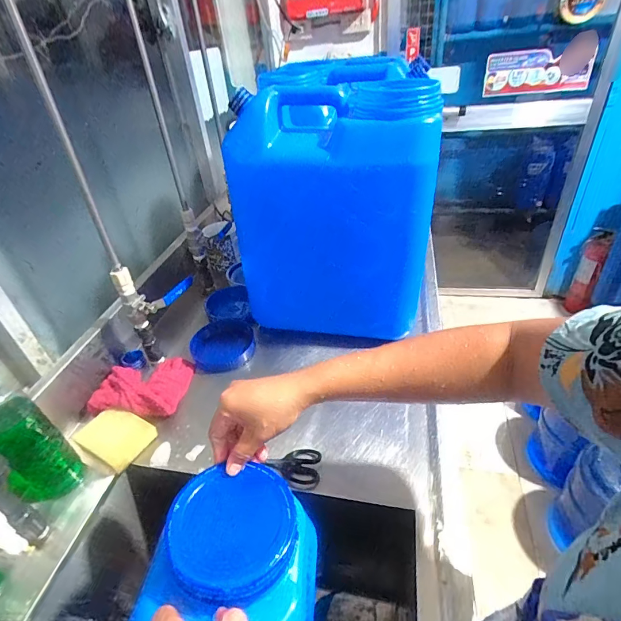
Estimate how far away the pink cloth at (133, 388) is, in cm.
67.2
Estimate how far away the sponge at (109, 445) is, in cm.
60.2
